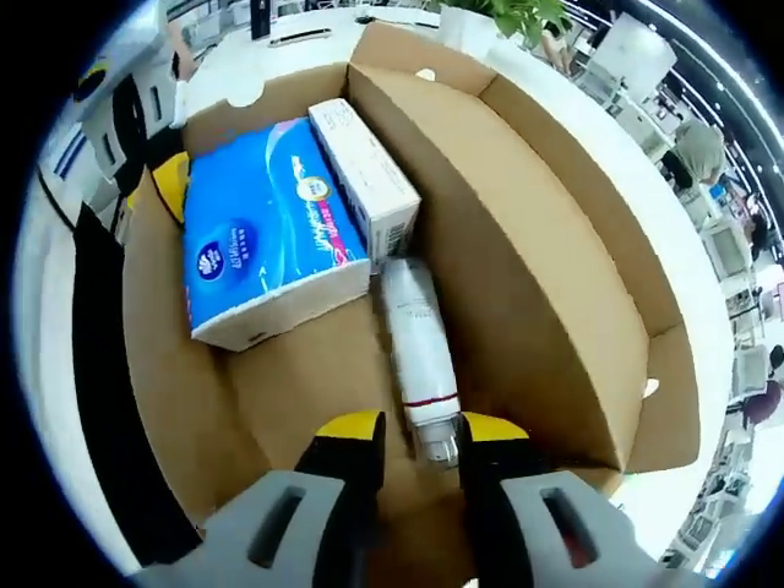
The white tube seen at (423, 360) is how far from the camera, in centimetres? 12.3cm
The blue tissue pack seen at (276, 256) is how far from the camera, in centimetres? 9.9cm
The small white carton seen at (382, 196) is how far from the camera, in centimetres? 11.1cm
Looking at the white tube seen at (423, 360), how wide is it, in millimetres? 27mm
